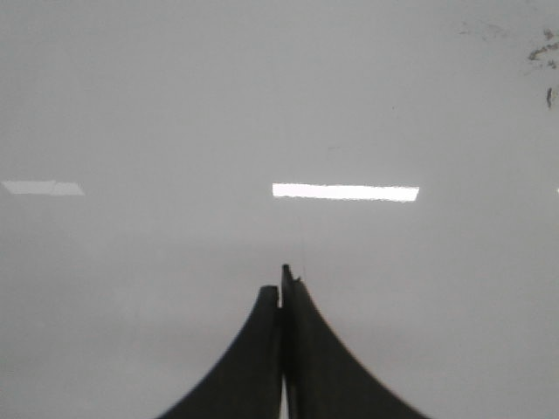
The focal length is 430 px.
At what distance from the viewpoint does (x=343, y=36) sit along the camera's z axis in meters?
0.33

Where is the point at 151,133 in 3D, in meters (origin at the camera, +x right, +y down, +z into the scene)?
(-0.095, -0.050, 0.327)

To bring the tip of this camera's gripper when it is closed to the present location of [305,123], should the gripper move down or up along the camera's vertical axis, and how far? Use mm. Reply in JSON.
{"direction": "up", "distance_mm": 88}

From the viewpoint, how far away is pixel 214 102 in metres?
0.32

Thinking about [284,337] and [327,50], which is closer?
[284,337]

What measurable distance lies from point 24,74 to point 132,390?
25.6cm

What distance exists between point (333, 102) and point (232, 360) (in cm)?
26.6

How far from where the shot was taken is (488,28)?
0.32m

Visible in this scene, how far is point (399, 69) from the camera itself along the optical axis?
1.049 ft

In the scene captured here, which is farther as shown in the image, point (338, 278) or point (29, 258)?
point (29, 258)

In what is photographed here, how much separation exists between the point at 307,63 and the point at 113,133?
0.16m

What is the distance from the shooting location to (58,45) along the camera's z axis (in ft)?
1.11

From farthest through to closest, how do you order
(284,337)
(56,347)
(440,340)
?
(56,347), (440,340), (284,337)

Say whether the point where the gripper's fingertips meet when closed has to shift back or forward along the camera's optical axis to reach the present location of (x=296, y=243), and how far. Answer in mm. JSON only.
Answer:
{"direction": "forward", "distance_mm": 191}

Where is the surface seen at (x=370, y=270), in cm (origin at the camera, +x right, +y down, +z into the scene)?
(6.6, 4.9, 30.1)

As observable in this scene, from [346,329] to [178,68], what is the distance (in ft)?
0.75

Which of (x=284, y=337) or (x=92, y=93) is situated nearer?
(x=284, y=337)

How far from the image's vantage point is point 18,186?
339mm

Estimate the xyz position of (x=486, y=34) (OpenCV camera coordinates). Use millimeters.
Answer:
(154, -122, 320)

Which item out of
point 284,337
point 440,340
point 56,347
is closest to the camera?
point 284,337

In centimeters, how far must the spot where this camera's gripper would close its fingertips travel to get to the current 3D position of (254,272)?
19.6

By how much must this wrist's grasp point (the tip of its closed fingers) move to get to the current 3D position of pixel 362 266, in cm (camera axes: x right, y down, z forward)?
(5.7, 1.5, 18.6)

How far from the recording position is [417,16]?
0.33 metres

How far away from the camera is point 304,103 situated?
1.049 feet

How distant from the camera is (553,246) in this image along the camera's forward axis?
11.62 inches

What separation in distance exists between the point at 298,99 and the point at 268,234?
10.3 cm

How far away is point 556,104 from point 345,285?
19.9 cm
